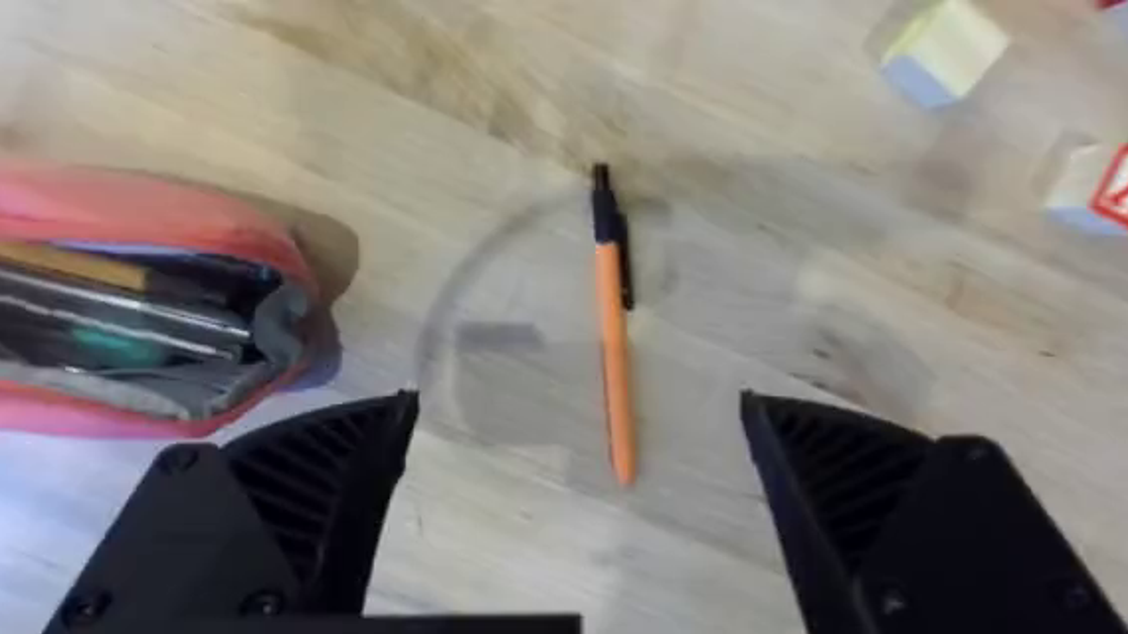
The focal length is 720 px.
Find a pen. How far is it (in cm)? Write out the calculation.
Position in the image: (614, 288)
Edges: (608, 168), (623, 483)
Span in pixels = √((623 − 608)² + (483 − 168)²) = 315 px
True span ≈ 14.4 cm
Depth = focal length × true span / span in pixels = 720 × 14.4 / 315 = 32.9 cm
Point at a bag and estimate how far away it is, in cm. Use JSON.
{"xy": [165, 349], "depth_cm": 29.8}
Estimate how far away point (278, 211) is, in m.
0.325
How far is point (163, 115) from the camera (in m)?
0.318
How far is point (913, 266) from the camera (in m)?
0.328
